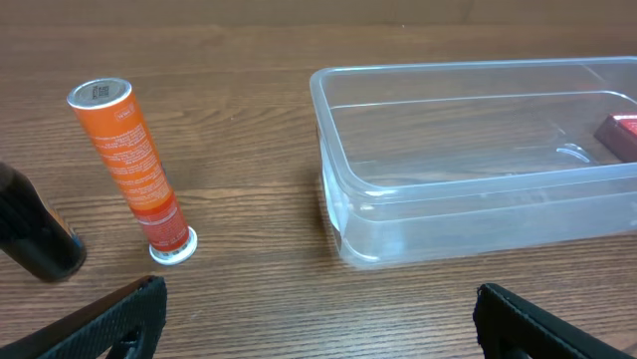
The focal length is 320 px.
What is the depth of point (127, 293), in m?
0.08
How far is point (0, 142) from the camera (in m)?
0.32
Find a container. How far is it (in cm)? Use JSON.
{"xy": [470, 169], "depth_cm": 32.4}
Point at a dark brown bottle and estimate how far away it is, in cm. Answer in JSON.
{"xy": [41, 243], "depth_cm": 20.2}
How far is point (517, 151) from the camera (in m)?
0.34
